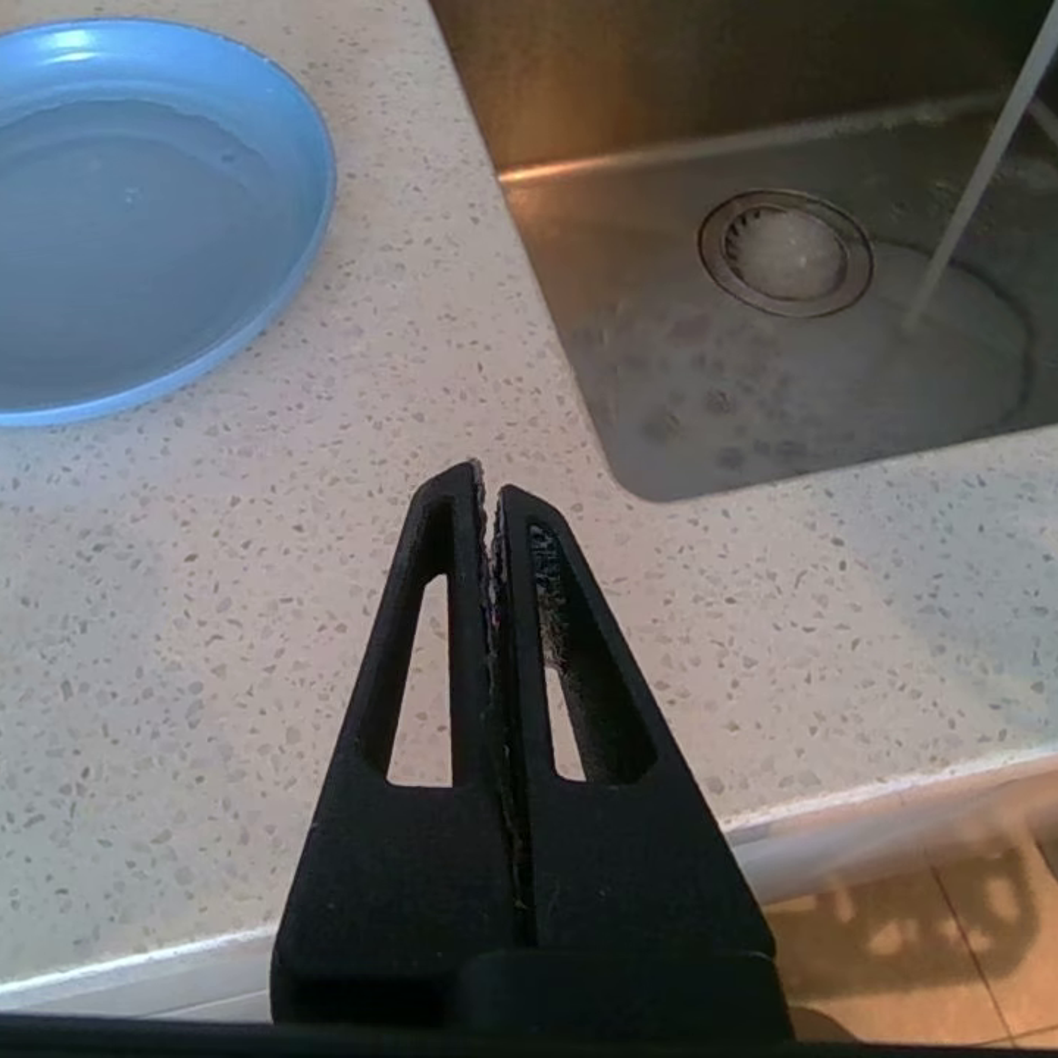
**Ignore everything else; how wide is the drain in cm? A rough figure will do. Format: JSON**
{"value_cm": 11}

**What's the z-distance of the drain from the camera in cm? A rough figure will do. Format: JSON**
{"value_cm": 62}

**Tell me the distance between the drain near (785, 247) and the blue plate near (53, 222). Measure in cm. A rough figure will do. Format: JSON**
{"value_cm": 46}

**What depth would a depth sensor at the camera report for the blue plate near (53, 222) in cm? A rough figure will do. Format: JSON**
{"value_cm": 38}

